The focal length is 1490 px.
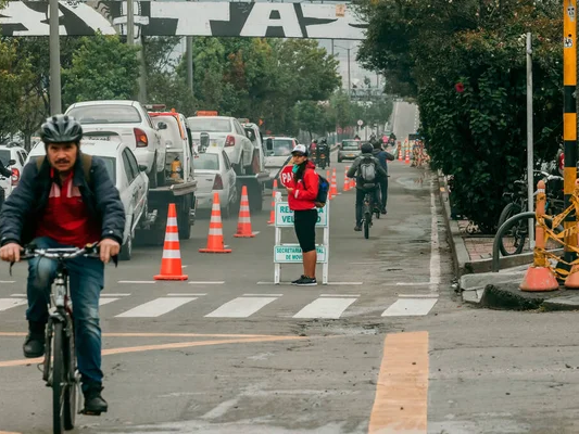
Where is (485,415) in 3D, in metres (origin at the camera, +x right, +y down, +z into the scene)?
(1.03, 1.05, 7.84)

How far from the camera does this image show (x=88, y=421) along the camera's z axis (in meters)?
8.03

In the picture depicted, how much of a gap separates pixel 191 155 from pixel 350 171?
3634 mm

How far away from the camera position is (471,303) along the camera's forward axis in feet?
49.7

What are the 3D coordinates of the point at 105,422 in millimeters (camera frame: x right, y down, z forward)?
(-984, 1103, 7977)

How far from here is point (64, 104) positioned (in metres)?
53.0

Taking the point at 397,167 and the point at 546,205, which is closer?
the point at 546,205

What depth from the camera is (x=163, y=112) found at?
30372 millimetres

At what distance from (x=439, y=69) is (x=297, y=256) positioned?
7502 mm

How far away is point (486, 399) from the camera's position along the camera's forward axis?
27.4 ft

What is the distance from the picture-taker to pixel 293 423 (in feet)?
25.4

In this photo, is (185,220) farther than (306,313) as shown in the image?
Yes

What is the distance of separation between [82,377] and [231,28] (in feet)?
173

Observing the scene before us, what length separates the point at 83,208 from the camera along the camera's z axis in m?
7.76

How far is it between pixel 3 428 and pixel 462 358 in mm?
3632

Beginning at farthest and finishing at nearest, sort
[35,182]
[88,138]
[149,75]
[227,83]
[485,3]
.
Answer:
[227,83], [149,75], [485,3], [88,138], [35,182]

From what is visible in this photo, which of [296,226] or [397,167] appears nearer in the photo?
[296,226]

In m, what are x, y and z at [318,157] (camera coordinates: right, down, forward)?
(1.48, -2.98, 74.81)

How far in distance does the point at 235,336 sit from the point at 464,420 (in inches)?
199

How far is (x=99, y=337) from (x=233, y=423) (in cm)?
83

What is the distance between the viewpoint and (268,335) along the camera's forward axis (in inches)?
496

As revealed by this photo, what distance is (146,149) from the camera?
26.0 meters

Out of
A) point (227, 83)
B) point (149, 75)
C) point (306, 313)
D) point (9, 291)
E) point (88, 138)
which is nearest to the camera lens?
point (306, 313)
